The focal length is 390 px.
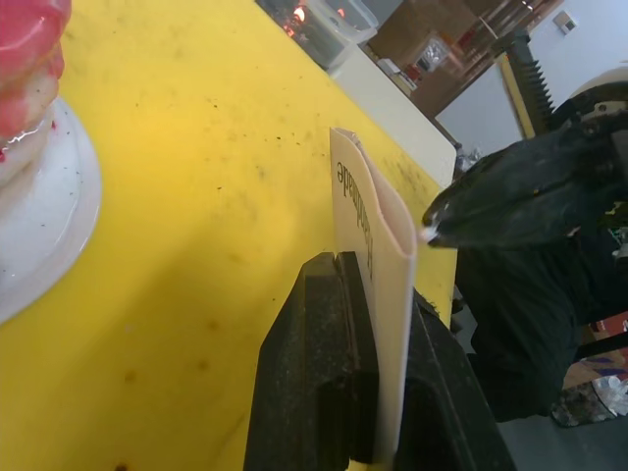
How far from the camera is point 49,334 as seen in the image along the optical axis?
102 millimetres

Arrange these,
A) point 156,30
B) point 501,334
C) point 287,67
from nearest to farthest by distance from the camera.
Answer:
point 156,30
point 287,67
point 501,334

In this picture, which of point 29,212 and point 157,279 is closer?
point 29,212

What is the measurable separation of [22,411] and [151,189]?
8.5 cm

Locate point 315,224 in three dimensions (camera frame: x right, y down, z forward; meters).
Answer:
(0.000, -0.006, 0.207)

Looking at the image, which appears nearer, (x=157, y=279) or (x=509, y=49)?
(x=157, y=279)

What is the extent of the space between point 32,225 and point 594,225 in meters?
0.185

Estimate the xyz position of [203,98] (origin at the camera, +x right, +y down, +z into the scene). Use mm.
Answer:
(-60, -74, 208)

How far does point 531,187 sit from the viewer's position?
0.432 feet

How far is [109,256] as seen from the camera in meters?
0.125

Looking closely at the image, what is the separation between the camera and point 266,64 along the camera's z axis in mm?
278

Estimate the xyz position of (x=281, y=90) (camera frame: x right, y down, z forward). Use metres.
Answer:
(-0.024, -0.101, 0.269)

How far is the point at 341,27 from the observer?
34.7cm

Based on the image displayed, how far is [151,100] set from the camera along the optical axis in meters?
0.180

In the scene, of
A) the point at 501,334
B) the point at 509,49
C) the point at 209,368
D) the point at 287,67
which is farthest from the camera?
the point at 501,334

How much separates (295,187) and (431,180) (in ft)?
0.620

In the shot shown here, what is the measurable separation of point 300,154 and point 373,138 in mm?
115

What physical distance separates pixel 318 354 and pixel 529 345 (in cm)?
93.5

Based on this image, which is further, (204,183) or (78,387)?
(204,183)

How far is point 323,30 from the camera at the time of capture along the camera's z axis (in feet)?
1.128

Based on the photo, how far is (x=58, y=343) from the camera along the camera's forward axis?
10.2 cm

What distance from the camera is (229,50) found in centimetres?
25.4

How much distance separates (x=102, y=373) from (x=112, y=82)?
129 millimetres
